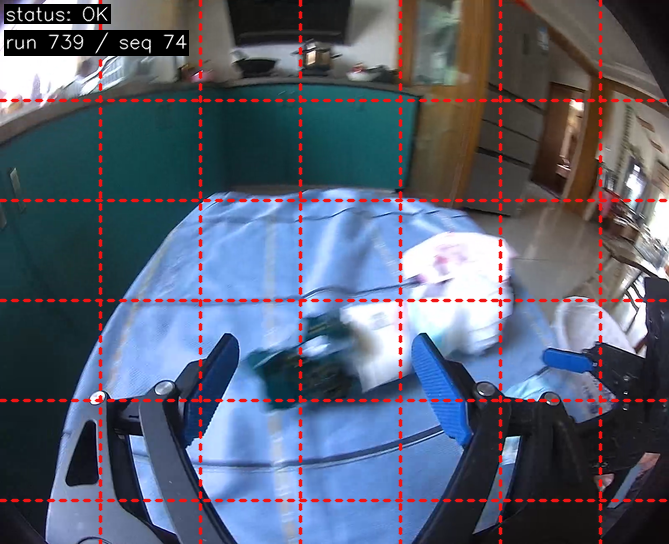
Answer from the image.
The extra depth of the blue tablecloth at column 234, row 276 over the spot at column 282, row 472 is 15.1 centimetres.
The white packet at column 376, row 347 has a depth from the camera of 17.0 centimetres.
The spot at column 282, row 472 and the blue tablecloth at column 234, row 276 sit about 20.9 centimetres from each other.
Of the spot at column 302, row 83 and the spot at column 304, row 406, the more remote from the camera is the spot at column 302, row 83.
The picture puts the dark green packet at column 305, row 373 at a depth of 15.2 centimetres.
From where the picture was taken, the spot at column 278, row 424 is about 15.6 centimetres away.
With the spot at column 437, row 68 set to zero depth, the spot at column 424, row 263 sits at -79.3 centimetres.
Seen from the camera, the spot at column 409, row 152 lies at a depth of 156.2 centimetres.
